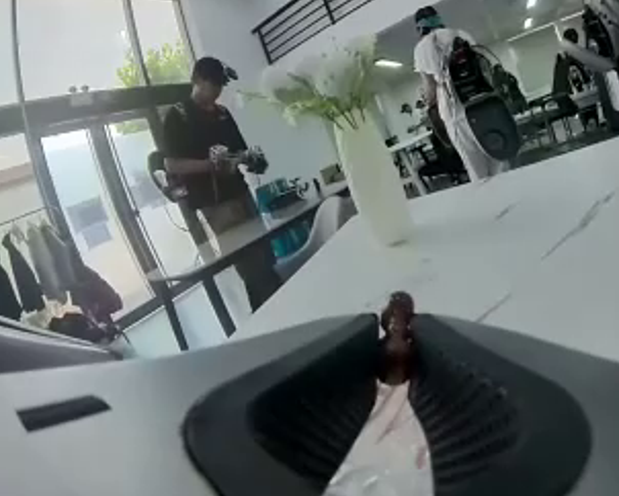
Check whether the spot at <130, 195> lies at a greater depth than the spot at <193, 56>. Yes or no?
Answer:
No.
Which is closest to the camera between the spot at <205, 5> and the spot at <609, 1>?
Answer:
The spot at <609, 1>.
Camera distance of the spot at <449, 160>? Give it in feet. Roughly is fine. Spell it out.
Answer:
Nine feet.
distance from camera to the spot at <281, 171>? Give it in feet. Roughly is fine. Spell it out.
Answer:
Eighteen feet.
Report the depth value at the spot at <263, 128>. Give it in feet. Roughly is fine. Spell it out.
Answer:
Seventeen feet.
